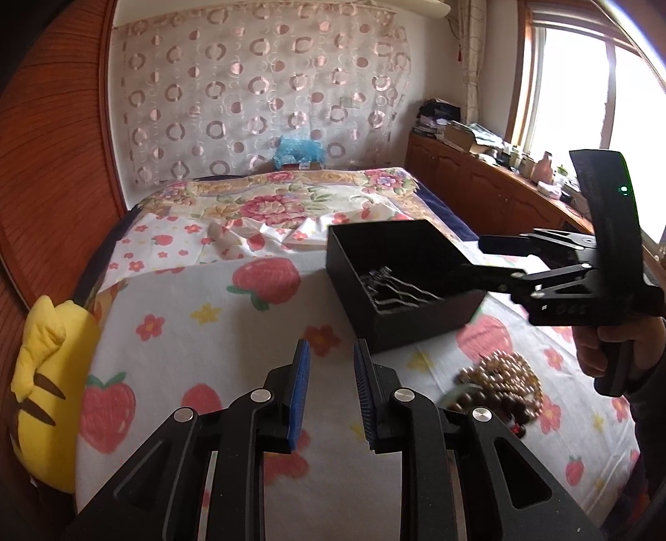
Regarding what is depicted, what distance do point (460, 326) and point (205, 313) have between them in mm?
260

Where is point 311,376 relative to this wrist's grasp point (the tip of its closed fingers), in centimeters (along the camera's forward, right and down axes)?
(6.6, -1.7, 4.0)

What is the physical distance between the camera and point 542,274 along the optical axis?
0.12 metres

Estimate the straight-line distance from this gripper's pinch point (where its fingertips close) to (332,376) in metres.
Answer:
0.08

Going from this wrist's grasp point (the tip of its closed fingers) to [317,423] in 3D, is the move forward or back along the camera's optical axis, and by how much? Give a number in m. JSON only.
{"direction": "forward", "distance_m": 0.036}

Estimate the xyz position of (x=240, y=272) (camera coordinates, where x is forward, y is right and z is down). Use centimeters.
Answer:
(28.2, -10.5, -1.2)

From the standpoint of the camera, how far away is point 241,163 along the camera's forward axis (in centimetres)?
174.6

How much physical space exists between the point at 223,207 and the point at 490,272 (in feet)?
3.50

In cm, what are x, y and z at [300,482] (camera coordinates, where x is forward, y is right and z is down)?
(13.2, -2.1, 13.3)

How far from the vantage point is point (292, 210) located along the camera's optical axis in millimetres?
993

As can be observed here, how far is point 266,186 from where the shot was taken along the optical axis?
1.16 metres

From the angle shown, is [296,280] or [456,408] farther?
[296,280]

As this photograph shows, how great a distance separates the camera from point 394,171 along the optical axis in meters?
1.33

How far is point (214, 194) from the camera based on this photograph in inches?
42.42

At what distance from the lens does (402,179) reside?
1.29 metres

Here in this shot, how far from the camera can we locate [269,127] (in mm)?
1642

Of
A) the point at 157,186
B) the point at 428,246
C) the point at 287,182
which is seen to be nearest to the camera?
the point at 428,246

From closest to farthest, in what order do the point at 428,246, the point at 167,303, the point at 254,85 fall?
the point at 167,303 < the point at 428,246 < the point at 254,85

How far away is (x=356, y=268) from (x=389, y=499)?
235mm

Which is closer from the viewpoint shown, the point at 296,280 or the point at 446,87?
the point at 296,280

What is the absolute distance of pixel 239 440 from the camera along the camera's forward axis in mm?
56

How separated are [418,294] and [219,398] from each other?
8.09 inches

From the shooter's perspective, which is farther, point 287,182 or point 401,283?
point 287,182

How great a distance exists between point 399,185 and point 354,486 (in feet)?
4.41

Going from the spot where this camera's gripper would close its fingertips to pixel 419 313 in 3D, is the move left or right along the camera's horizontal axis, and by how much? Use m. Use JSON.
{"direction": "right", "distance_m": 0.068}

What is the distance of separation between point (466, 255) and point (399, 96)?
2.01 metres

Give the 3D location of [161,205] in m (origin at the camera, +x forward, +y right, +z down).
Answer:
(0.898, -0.744, -0.338)
